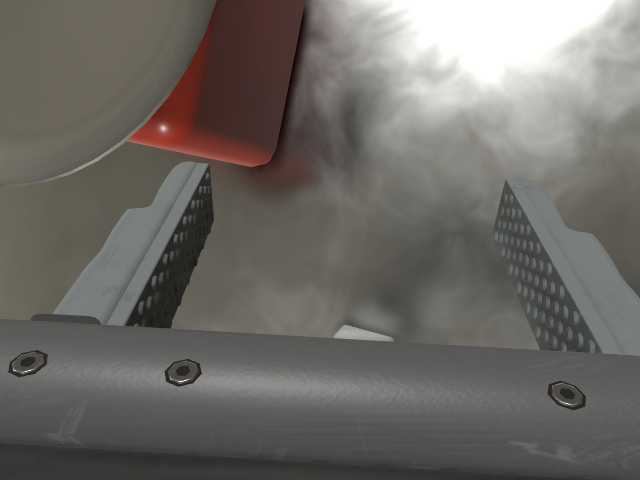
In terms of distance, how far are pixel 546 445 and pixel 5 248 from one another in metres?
0.57

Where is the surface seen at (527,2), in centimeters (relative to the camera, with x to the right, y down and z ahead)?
(15.3, -17.5, 39.8)

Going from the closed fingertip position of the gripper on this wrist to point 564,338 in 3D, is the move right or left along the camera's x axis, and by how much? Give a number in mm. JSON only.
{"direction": "right", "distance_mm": 40}

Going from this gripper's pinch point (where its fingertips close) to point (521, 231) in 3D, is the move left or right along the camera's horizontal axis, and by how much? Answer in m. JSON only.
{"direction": "right", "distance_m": 0.042}

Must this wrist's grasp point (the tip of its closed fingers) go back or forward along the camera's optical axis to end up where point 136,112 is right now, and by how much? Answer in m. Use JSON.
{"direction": "forward", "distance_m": 0.079}

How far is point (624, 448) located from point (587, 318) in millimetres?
45

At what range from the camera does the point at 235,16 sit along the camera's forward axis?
316mm

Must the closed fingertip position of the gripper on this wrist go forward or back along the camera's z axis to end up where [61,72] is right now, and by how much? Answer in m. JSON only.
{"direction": "forward", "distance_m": 0.101}

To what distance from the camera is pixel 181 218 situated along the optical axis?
132mm

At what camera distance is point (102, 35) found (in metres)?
0.26

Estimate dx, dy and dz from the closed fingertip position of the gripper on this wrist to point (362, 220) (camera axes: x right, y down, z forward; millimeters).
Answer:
(24, -4, 274)

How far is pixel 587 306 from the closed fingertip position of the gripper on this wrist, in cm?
7.5

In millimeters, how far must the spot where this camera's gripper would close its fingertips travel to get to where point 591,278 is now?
71

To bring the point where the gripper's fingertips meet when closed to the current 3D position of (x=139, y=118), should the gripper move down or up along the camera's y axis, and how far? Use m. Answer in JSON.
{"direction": "up", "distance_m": 0.042}

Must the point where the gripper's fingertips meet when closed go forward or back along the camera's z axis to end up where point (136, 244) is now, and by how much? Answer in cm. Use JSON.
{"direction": "back", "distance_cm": 4.4}

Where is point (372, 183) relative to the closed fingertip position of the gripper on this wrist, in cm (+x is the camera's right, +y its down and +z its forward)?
(3.2, -3.3, 27.0)

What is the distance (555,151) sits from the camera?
399 mm

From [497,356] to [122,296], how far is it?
0.229 ft

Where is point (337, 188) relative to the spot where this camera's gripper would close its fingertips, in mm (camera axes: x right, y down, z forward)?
(4, -30, 278)

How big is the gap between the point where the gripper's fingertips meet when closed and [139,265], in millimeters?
71
